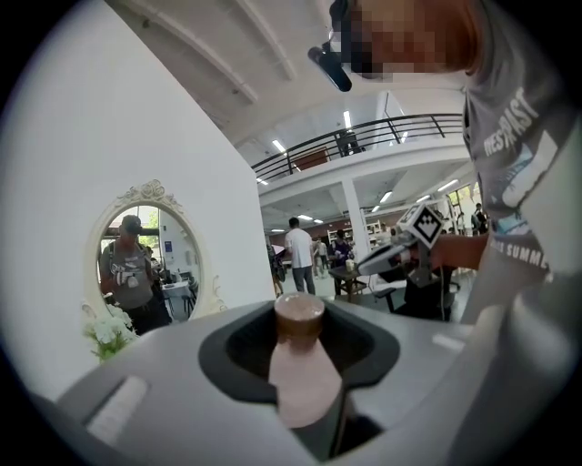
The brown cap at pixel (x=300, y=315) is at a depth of nine centimetres.
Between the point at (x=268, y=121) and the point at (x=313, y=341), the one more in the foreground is the point at (x=313, y=341).
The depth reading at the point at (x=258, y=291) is one hundred three centimetres.
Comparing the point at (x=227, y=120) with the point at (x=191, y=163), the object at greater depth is the point at (x=227, y=120).
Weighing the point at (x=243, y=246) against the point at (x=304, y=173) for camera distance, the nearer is the point at (x=243, y=246).
